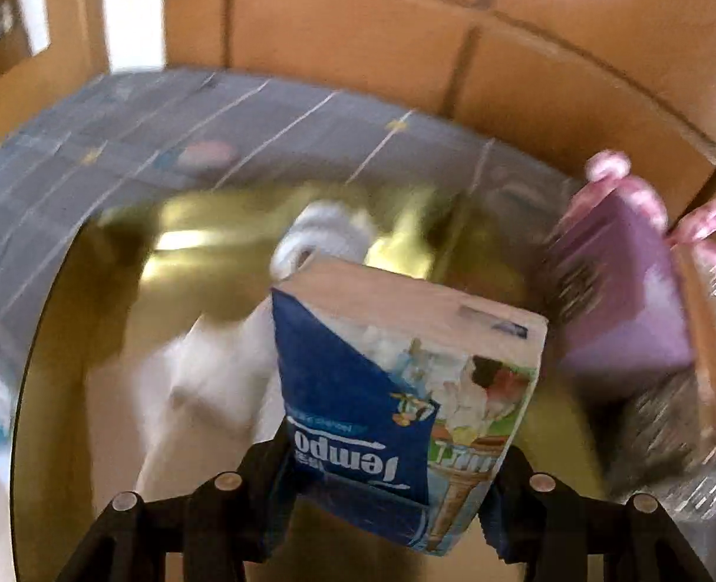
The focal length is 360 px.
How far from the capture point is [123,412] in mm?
165

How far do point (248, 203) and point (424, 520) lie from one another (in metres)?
0.209

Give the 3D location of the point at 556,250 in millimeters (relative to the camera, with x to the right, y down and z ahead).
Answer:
(151, -33, 247)

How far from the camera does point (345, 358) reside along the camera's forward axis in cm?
7.2

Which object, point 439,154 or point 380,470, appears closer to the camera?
point 380,470

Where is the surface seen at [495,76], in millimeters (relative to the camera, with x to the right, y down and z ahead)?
(168, -276, 378)

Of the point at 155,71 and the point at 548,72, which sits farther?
the point at 155,71

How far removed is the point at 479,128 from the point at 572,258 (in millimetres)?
304

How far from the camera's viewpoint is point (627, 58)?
27.1 centimetres

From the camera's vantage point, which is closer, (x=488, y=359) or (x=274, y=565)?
(x=488, y=359)

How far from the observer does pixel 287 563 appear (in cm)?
13.5

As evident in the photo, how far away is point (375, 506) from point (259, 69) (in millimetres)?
620

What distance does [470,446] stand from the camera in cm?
6.9

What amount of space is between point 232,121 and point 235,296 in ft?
0.847

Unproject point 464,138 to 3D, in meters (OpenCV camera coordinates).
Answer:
(0.124, -0.186, 0.396)

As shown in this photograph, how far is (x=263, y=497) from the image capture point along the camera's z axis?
0.072m

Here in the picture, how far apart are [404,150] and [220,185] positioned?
18.9 cm

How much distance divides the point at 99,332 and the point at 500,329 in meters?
0.241

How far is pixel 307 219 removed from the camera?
212mm

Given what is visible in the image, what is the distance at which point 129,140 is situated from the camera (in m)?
0.345

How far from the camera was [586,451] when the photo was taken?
13.6 centimetres

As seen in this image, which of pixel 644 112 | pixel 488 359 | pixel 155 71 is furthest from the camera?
pixel 155 71

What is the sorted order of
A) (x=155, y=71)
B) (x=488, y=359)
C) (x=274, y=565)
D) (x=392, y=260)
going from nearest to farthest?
(x=488, y=359) → (x=274, y=565) → (x=392, y=260) → (x=155, y=71)
